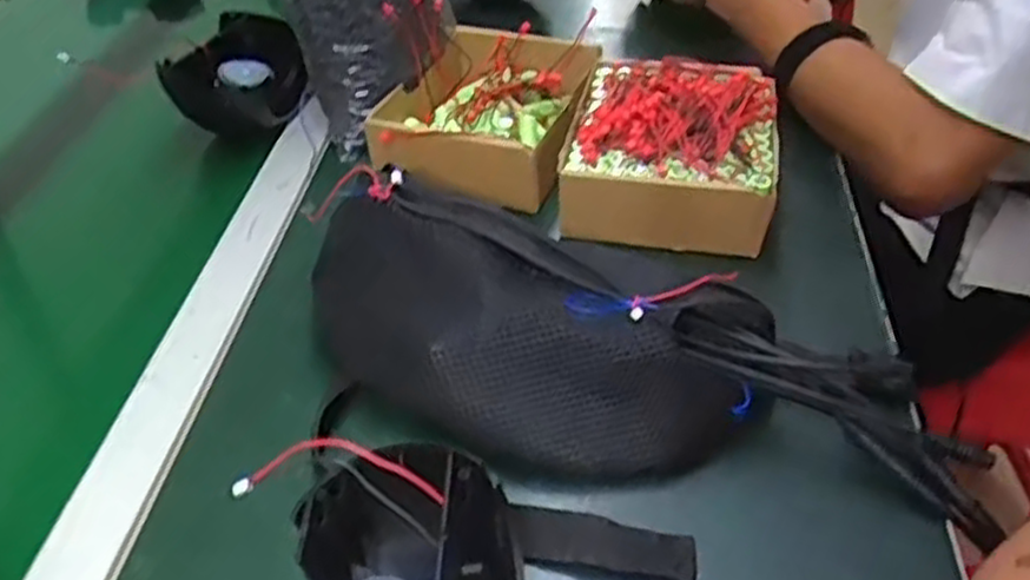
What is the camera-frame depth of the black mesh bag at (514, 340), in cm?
48.9
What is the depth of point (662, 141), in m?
0.567
